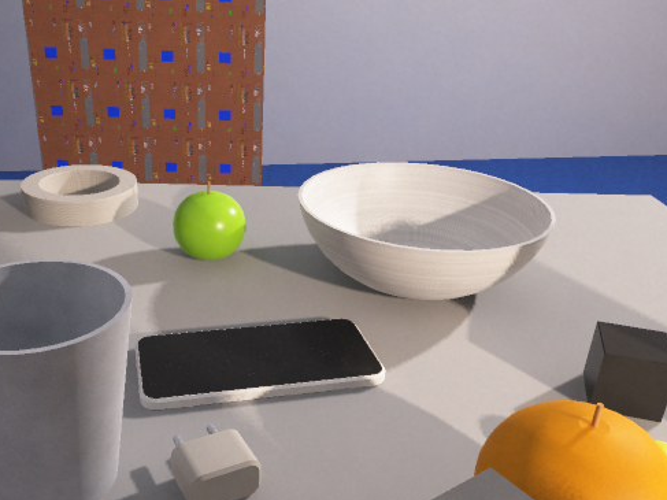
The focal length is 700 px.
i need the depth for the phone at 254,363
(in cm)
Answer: about 42.6cm
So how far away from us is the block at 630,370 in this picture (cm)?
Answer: about 40.9cm
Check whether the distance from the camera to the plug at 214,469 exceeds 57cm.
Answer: no
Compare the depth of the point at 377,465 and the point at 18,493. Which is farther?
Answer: the point at 377,465
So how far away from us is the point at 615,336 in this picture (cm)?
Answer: about 42.8cm
